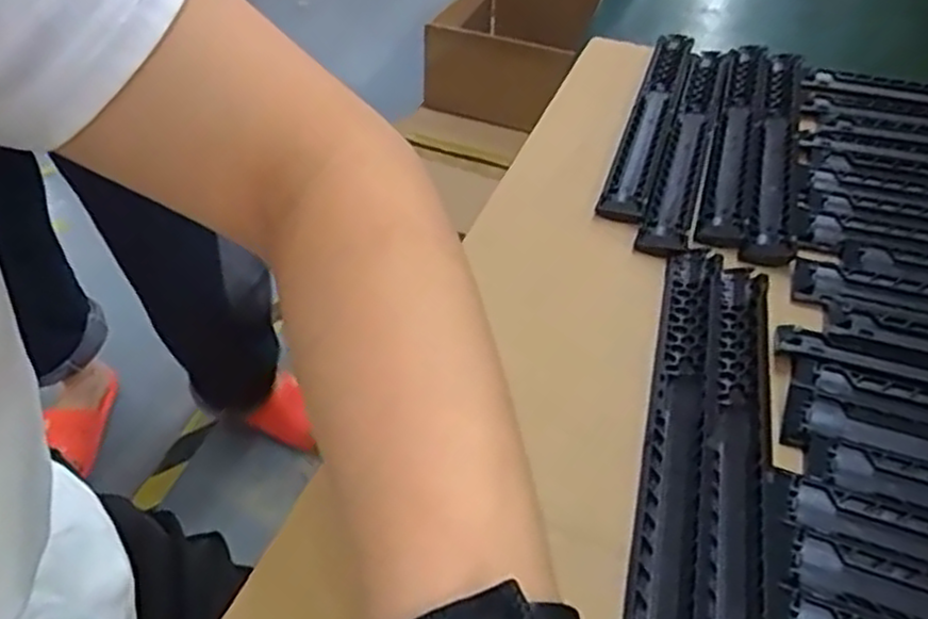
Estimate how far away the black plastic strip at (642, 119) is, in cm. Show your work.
Edge pixels: (684, 36), (616, 221)
True size ≈ 12.8 cm
Size in pixels = sqrt((684 - 616)^2 + (221 - 36)^2) = 197 px
Focal length ≈ 760 px
Depth = focal length * true size / size in pixels = 760 * 12.8 / 197 = 49.4 cm
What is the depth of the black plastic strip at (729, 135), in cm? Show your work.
Edge pixels: (756, 46), (716, 246)
True size ≈ 12.7 cm
Size in pixels = sqrt((756 - 716)^2 + (246 - 46)^2) = 204 px
Depth = focal length * true size / size in pixels = 760 * 12.7 / 204 = 47.3 cm
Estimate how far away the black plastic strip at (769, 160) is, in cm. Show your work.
Edge pixels: (777, 54), (765, 265)
True size ≈ 12.6 cm
Size in pixels = sqrt((777 - 765)^2 + (265 - 54)^2) = 211 px
Depth = focal length * true size / size in pixels = 760 * 12.6 / 211 = 45.4 cm
